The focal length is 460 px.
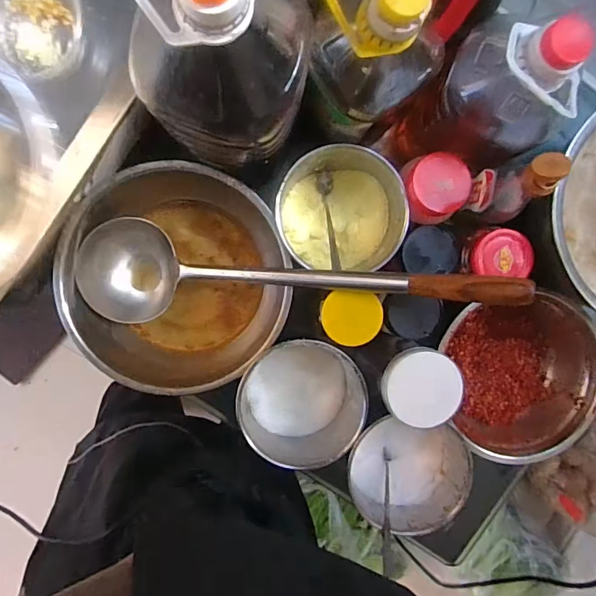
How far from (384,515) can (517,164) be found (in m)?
0.444

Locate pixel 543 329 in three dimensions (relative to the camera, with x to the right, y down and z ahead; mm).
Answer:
(354, 46, 658)

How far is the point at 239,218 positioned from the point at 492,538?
1.200 m

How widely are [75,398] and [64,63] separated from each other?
1.136m

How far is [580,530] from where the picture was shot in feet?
3.965

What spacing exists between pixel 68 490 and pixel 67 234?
34.6 cm

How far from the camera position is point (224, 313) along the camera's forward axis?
25.17 inches

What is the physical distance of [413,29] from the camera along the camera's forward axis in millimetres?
394

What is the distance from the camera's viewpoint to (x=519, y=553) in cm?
126.8

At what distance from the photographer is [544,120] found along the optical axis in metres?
0.504

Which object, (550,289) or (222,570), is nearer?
(222,570)

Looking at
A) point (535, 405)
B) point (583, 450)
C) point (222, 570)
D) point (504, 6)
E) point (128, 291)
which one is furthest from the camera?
point (583, 450)

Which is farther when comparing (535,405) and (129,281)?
(535,405)

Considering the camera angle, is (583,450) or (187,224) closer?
(187,224)

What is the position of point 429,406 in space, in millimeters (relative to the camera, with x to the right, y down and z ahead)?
(142, 117, 494)

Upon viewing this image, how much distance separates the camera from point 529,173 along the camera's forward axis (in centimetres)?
44.2

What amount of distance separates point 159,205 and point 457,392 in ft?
1.407

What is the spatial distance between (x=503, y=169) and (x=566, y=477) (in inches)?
40.48

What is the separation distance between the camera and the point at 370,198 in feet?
1.965

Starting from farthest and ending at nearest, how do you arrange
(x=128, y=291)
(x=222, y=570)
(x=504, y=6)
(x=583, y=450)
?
(x=583, y=450), (x=504, y=6), (x=128, y=291), (x=222, y=570)

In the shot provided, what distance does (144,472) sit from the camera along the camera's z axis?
1.908 feet

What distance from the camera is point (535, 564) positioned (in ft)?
4.155

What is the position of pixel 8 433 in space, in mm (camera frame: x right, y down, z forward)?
(-832, 389, 1314)
